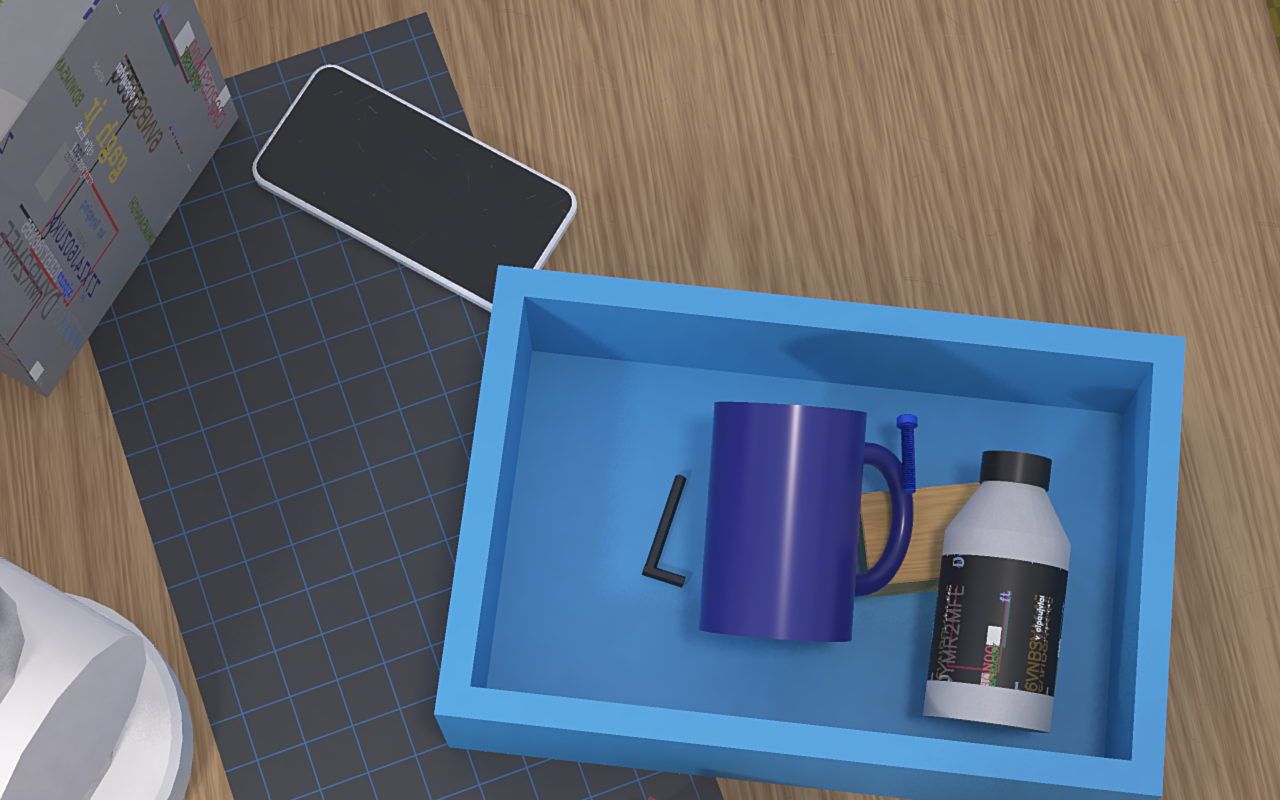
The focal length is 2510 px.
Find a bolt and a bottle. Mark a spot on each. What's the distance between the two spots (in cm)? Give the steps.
Bolt: at (908, 451), depth ≈ 109.8 cm
Bottle: at (1000, 601), depth ≈ 105.0 cm
Offset across the image ≈ 7.0 cm
Depth offset = 109.8 − 105.0 = 4.8 cm
Straight-line distance = √(offset across the image² + depth offset²) = √(7.0² + 4.8²) = 8.5 cm
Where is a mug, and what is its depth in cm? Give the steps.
Position in the image: (792, 521)
Edges: (801, 640), (817, 407)
Size in the image = √((817 − 801)² + (640 − 407)²) = 234 px
Actual size ≈ 9.7 cm
Distance from the camera = focal length × actual size / size in the image = 2510 × 9.7 / 234 = 104.0 cm
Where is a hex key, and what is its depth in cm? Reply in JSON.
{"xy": [662, 537], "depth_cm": 113.1}
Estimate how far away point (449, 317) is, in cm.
117.3
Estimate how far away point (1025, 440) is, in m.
1.149
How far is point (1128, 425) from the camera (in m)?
1.136
